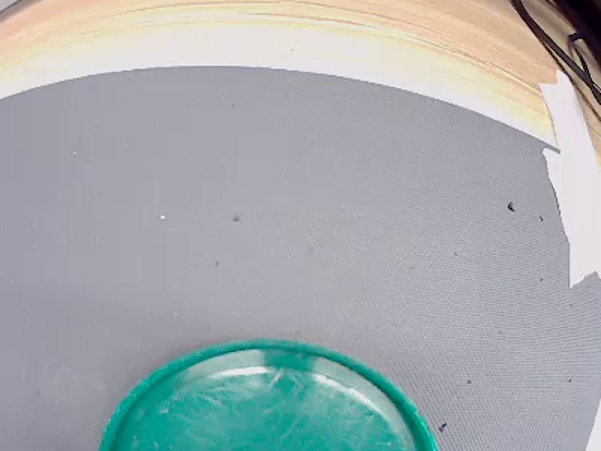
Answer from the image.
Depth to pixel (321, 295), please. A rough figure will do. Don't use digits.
Nine centimetres.

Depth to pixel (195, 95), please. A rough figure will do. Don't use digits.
Eleven centimetres.

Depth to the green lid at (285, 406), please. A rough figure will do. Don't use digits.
Nine centimetres.

